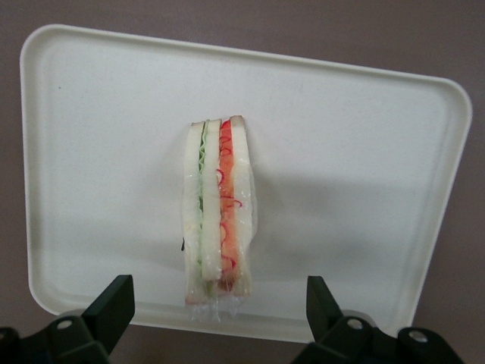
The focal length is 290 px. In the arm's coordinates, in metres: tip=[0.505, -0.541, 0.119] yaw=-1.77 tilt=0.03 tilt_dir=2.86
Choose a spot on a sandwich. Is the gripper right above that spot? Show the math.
Sandwich: pixel (217, 212)
Going straight down, the gripper lands at: (225, 258)
Error right in the image ≈ -0.006 m
Error up in the image ≈ 0.027 m
Image right, in the arm's axes = (cos(yaw), sin(yaw)) = (cos(-1.77), sin(-1.77)) = (-0.198, -0.980)
Image up, in the arm's axes = (-sin(yaw), cos(yaw)) = (0.980, -0.198)
Move = error right × image right + error up × image up = -0.006 × (-0.198, -0.980) + 0.027 × (0.980, -0.198) = (0.028, 0.001) m
Target = tip + move = (0.505, -0.541) + (0.028, 0.001) = (0.533, -0.540) m
Length of the move = √(0.028² + 0.001²) = 0.028 m
Lined up (within 0.02 m)? 0.028 ≥ 0.02, so no
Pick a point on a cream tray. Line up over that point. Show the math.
Cream tray: pixel (356, 167)
Going straight down, the gripper lands at: (225, 258)
Error right in the image ≈ 0.115 m
Error up in the image ≈ 0.047 m
Image right, in the arm's axes = (cos(yaw), sin(yaw)) = (cos(-1.77), sin(-1.77)) = (-0.198, -0.980)
Image up, in the arm's axes = (-sin(yaw), cos(yaw)) = (0.980, -0.198)
Move = error right × image right + error up × image up = 0.115 × (-0.198, -0.980) + 0.047 × (0.980, -0.198) = (0.023, -0.122) m
Target = tip + move = (0.505, -0.541) + (0.023, -0.122) = (0.528, -0.663) m
Length of the move = √(0.023² + (-0.122)²) = 0.124 m
Lined up already (within 0.02 m)? 0.124 ≥ 0.02, so no
